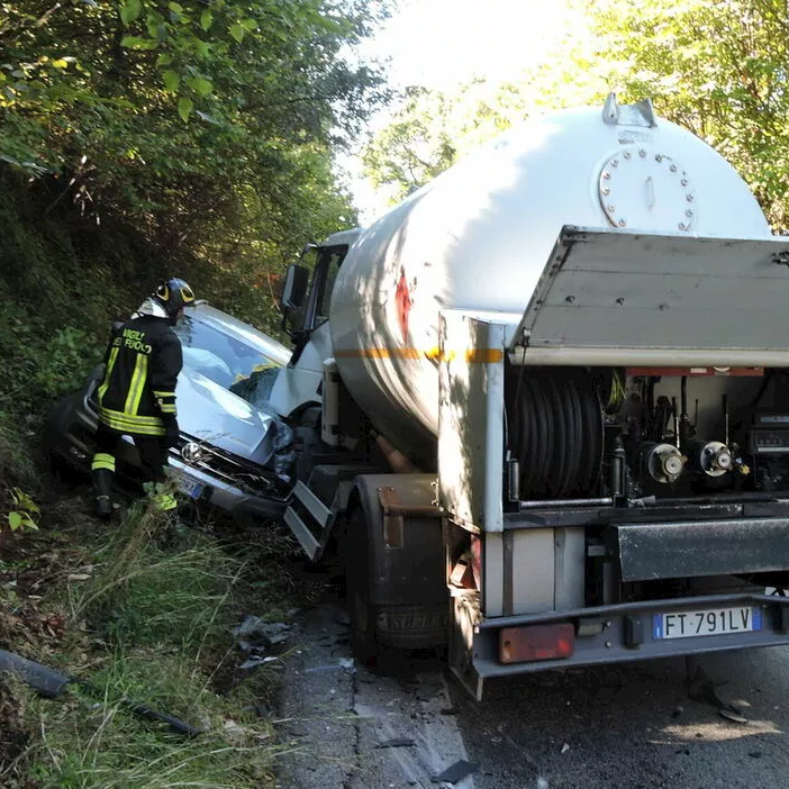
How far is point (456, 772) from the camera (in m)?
3.775
